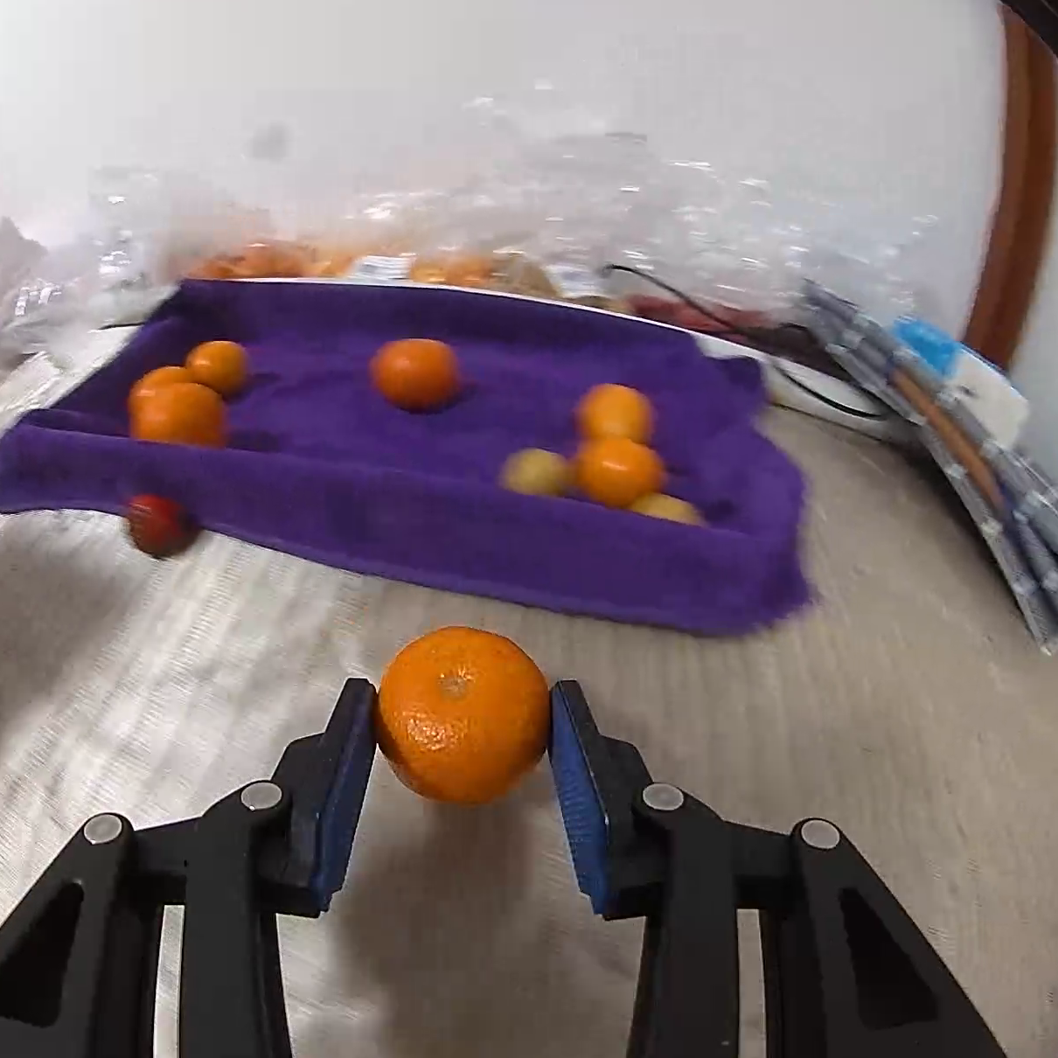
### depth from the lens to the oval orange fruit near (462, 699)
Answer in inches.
4.1 inches

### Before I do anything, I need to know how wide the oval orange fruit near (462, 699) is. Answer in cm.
3.6 centimeters

